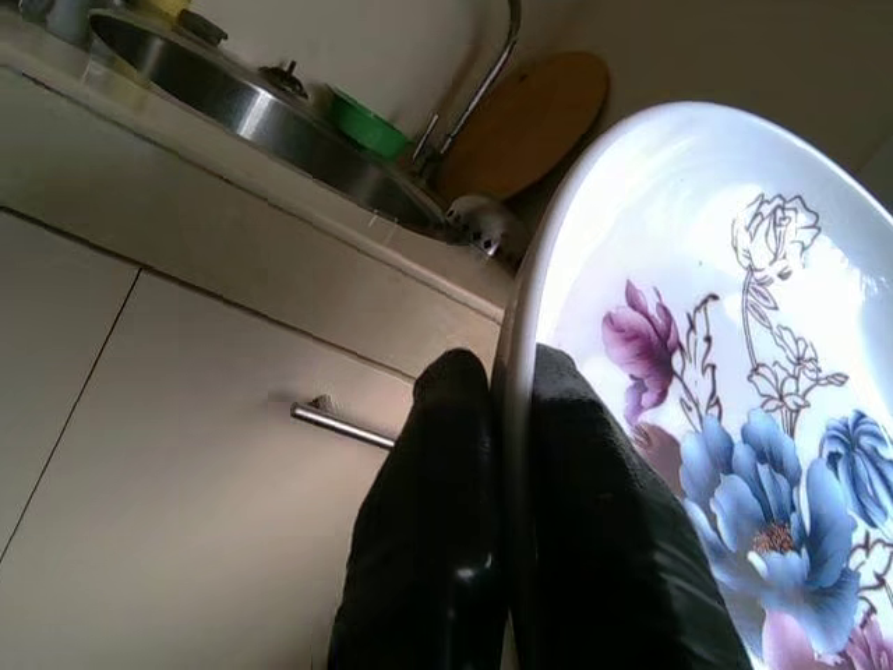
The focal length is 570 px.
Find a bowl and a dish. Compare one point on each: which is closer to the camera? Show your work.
Bowl: at (357, 122), depth ≈ 78.9 cm
Dish: at (730, 342), depth ≈ 15.2 cm
Compare the depths: 15.2 < 78.9
Closer to the camera: dish
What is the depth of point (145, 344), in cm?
36.2
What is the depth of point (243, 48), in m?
0.799
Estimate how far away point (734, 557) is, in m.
0.126
